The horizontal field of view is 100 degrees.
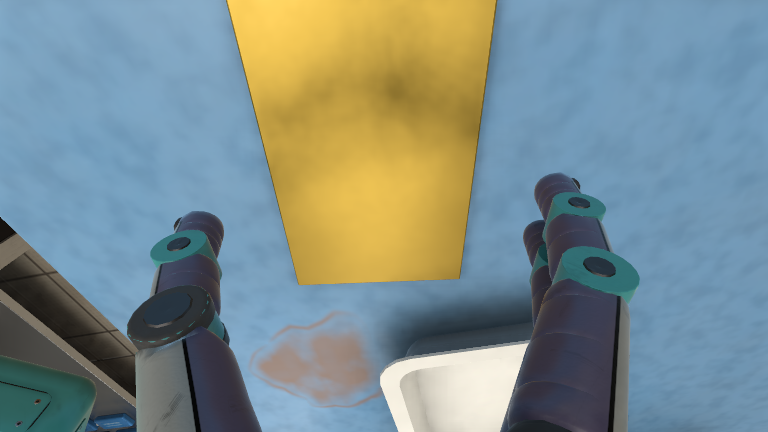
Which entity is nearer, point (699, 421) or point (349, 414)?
point (349, 414)

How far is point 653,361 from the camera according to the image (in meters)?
0.257

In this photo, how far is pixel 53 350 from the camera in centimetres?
129.9

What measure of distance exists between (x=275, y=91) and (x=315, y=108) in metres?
0.017

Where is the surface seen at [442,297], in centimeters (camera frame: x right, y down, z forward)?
(3.8, 5.3, 21.1)

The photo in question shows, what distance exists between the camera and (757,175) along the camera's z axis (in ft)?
0.542

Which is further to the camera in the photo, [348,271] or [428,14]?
[348,271]

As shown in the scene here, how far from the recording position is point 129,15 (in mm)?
122

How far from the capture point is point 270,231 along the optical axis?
0.586 feet

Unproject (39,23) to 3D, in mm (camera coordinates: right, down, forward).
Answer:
(-131, -73, 122)

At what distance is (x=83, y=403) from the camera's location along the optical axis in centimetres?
27.3

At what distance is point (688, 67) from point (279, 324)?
0.849 feet

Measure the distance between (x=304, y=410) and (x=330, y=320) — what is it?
128 mm

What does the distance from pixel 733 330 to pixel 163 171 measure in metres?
0.388

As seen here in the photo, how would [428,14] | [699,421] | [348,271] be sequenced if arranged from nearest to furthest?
[428,14] < [348,271] < [699,421]

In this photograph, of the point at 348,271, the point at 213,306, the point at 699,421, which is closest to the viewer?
the point at 213,306

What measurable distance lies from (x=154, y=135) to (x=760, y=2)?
0.835ft

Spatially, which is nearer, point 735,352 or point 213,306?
point 213,306

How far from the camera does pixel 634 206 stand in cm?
17.4

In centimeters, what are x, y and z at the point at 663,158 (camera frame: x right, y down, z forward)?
(13.8, -2.8, 15.9)

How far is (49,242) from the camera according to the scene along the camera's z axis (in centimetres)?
18.0

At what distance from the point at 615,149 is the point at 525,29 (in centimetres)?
7.6

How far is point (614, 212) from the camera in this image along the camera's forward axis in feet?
0.578
